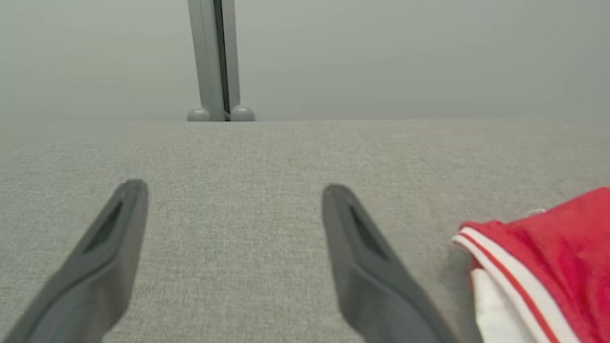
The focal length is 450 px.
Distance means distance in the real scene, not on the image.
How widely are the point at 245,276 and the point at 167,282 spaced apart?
1.65 inches

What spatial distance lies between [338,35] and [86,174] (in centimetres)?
44.2

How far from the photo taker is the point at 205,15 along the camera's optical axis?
63.1 centimetres

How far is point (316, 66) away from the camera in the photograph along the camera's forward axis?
0.676 m

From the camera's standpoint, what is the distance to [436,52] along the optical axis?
667 mm

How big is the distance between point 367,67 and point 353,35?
53 mm

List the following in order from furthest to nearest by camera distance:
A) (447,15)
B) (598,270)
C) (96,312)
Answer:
(447,15) → (598,270) → (96,312)

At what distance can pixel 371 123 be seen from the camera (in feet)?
1.367

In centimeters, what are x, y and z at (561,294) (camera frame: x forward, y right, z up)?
(19.0, 10.1, -4.9)

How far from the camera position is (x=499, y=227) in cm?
23.5

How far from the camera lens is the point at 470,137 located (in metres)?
0.385

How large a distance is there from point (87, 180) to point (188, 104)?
401 millimetres

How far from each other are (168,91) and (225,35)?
127 mm

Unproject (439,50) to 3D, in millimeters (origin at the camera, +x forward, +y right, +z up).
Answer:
(666, 188, 173)

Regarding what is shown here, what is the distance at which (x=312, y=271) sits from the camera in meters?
0.243

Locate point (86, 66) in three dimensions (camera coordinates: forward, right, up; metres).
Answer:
(0.656, -0.342, 0.166)

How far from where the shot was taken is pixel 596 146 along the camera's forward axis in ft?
1.254

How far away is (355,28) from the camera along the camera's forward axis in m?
0.648

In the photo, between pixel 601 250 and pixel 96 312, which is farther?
pixel 601 250

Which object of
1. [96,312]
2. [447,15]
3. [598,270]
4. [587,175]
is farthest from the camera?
[447,15]

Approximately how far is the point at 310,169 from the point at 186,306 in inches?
5.84

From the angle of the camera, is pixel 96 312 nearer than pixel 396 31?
Yes

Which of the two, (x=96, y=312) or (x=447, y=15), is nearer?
(x=96, y=312)
